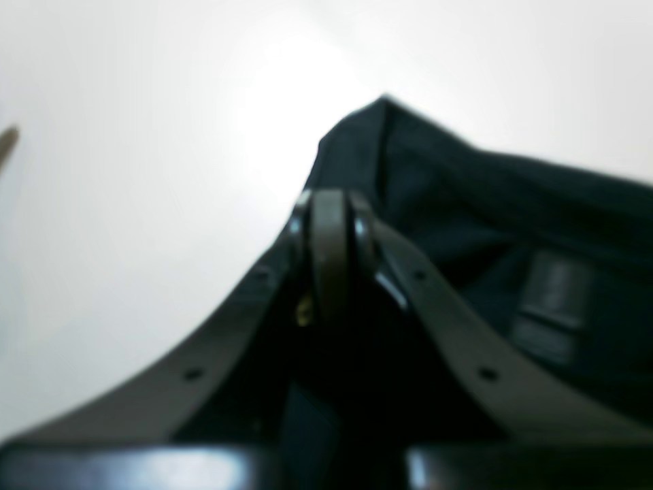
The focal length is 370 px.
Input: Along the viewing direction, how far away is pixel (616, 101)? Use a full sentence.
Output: Judging by eye, pixel (616, 101) is 19.8 cm from the camera.
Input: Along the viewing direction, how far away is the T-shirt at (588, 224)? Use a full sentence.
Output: Judging by eye, the T-shirt at (588, 224) is 17.1 cm from the camera.
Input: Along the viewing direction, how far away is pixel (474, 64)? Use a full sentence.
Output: Judging by eye, pixel (474, 64) is 22.5 cm from the camera.
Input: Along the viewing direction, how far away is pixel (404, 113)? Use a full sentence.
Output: Judging by eye, pixel (404, 113) is 21.5 cm from the camera.
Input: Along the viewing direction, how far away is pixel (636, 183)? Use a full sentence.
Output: Judging by eye, pixel (636, 183) is 17.7 cm from the camera.
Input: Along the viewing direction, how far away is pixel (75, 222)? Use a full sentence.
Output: Judging by eye, pixel (75, 222) is 24.3 cm from the camera.
